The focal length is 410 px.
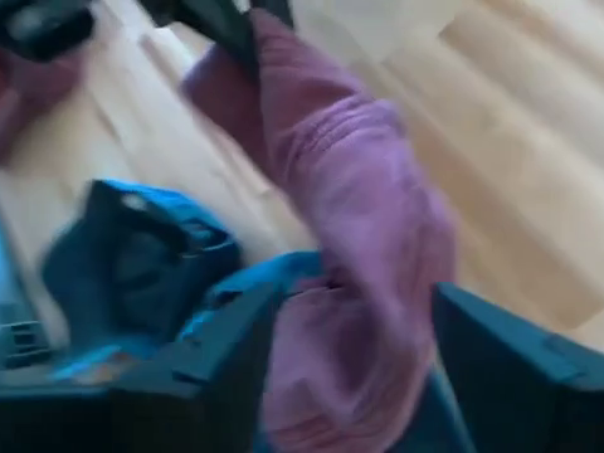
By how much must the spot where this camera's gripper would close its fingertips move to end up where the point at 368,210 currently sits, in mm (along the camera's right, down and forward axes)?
(6, -24, 26)

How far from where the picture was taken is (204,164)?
0.444 meters

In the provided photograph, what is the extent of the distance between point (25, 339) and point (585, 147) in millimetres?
597

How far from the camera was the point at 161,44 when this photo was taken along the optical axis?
1.630 feet

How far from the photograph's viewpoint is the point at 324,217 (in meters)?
0.139

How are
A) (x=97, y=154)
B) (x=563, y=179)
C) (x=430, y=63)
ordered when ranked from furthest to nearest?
(x=97, y=154)
(x=430, y=63)
(x=563, y=179)

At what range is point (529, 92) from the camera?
30.9 centimetres

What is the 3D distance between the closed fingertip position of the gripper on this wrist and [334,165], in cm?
5.1

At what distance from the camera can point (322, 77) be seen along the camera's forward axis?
150mm

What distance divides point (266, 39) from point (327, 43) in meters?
0.255

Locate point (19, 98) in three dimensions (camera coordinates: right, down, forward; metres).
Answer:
(-0.357, -0.161, 0.528)

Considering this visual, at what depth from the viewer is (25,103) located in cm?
53.8

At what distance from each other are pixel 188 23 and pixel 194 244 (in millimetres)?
177

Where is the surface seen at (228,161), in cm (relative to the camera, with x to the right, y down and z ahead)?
(-7.6, -6.8, 43.1)

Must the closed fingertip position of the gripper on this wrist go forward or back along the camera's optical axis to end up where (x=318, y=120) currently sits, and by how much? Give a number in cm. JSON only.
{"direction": "forward", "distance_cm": 3.7}

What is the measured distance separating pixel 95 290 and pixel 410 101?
0.391m

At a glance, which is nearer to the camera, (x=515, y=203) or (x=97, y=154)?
(x=515, y=203)

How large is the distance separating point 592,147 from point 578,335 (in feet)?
0.443

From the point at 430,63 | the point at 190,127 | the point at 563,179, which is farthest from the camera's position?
the point at 190,127

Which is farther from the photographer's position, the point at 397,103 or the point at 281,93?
the point at 397,103

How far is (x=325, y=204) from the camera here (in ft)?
0.458

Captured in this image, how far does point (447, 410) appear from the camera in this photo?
0.855 ft

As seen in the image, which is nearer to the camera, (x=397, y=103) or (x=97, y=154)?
(x=397, y=103)

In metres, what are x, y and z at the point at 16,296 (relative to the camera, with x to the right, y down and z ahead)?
(-0.375, 0.092, 0.550)

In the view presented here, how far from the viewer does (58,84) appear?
54.0 cm

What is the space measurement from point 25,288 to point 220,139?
1.146ft

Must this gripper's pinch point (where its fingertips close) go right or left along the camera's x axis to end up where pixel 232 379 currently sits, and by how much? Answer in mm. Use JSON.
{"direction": "left", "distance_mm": 27}
